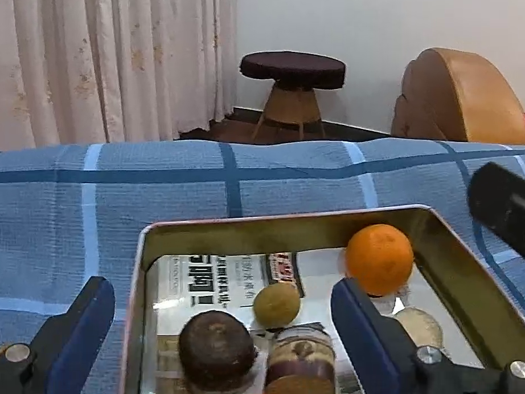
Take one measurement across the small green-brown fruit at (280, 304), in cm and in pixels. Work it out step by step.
True size ≈ 2.8 cm
Endpoints: (253, 312), (300, 300)
Size in pixels = √((300 - 253)² + (312 - 300)²) = 49 px
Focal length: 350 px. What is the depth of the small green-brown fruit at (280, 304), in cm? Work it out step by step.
Distance from the camera = focal length · true size / size in pixels = 350 · 2.8 / 49 = 20.0 cm
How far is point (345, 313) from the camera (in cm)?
10.1
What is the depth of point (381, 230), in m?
0.21
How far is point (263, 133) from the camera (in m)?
2.08
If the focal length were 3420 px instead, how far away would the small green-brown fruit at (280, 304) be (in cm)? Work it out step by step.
Distance from the camera = focal length · true size / size in pixels = 3420 · 2.8 / 49 = 195.4 cm
